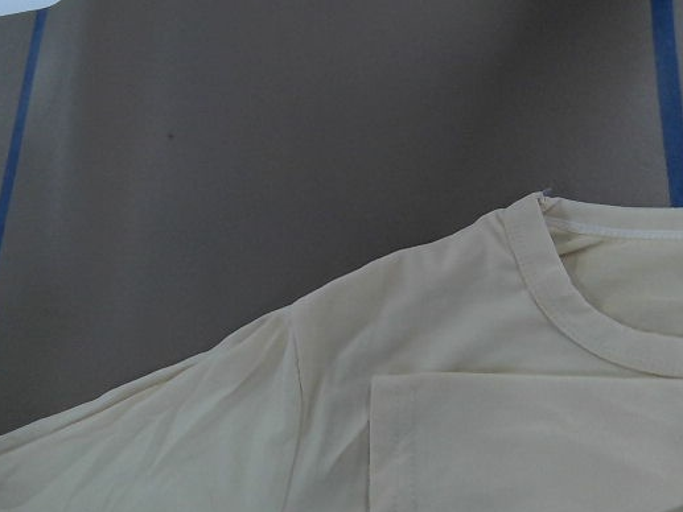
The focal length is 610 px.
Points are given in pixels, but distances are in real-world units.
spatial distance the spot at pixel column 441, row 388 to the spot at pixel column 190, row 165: 19.7 centimetres
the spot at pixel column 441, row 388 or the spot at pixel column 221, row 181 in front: The spot at pixel column 441, row 388
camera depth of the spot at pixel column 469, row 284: 30.3 centimetres
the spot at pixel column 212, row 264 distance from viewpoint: 34.4 centimetres
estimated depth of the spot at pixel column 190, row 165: 36.7 centimetres
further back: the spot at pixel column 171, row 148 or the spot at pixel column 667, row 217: The spot at pixel column 171, row 148
